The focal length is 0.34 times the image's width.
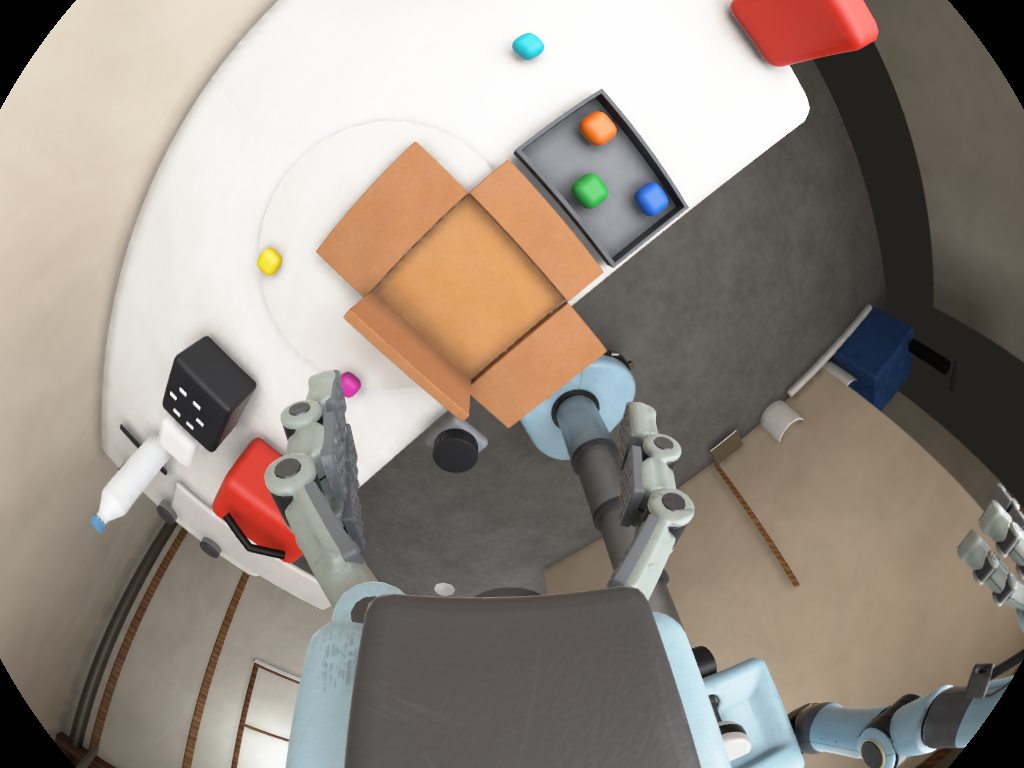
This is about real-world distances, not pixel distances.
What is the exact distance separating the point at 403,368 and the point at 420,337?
0.079 m

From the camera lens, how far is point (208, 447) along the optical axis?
409 millimetres

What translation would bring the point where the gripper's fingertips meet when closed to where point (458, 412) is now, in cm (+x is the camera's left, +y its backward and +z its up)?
(5.1, -25.3, -1.8)

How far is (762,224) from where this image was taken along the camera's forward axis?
1.273 m

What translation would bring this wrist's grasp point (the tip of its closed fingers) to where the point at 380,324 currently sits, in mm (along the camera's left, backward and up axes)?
(135, -220, 80)

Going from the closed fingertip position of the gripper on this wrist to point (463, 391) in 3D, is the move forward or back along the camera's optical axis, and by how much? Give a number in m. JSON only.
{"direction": "forward", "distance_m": 0.288}

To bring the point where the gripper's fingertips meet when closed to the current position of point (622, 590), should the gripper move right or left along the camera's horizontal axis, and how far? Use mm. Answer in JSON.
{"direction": "right", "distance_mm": 23}

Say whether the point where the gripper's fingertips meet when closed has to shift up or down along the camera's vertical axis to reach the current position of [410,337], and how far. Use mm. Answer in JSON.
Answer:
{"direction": "up", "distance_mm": 71}

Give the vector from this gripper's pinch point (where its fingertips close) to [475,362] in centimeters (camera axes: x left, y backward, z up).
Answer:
(3.8, -32.3, 4.3)

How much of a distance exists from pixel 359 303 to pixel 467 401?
0.172m

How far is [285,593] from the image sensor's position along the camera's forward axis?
2.068 m

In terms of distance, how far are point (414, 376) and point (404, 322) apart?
0.090m

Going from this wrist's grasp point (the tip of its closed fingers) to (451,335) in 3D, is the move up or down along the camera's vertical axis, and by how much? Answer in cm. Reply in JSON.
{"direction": "up", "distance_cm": 7.7}

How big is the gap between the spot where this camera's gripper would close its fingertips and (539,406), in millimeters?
1207

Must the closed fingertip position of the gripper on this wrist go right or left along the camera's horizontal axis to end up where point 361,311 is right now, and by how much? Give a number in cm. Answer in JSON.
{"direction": "left", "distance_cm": 15.1}

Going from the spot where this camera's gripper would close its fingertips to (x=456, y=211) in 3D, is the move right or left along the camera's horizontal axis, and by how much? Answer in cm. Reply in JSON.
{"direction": "left", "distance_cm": 5.4}

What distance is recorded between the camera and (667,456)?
112mm

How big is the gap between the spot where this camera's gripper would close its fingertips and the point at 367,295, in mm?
311

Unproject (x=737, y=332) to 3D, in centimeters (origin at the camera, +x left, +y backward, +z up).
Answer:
(-116.9, -154.3, 26.7)

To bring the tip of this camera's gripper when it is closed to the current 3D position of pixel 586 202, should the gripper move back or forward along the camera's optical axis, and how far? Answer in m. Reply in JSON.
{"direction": "forward", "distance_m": 0.218}
